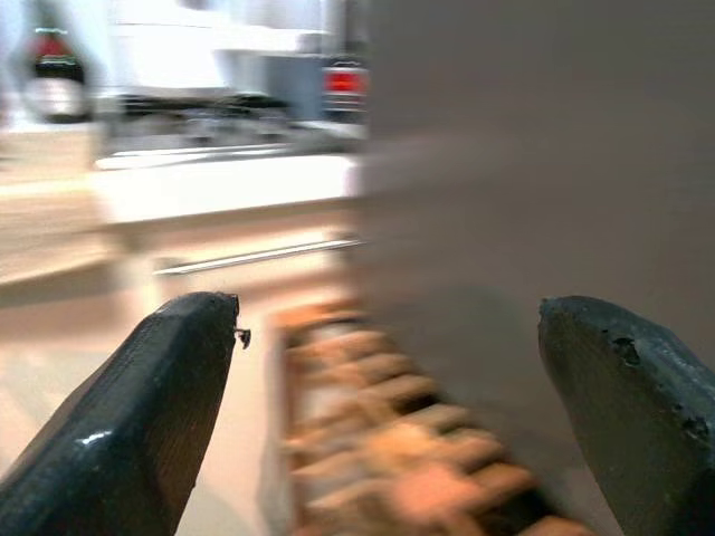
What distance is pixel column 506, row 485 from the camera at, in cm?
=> Maybe 29.8 centimeters.
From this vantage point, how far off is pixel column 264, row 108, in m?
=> Somewhere near 0.809 meters.
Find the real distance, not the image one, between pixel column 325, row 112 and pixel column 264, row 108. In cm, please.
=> It's about 11.7 centimeters.
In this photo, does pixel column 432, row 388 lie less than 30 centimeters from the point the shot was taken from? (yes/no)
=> no
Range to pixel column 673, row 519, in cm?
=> Pixel column 673, row 519 sits about 6.3 centimeters away.
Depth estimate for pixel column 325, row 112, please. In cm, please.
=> Roughly 85.3 centimeters.
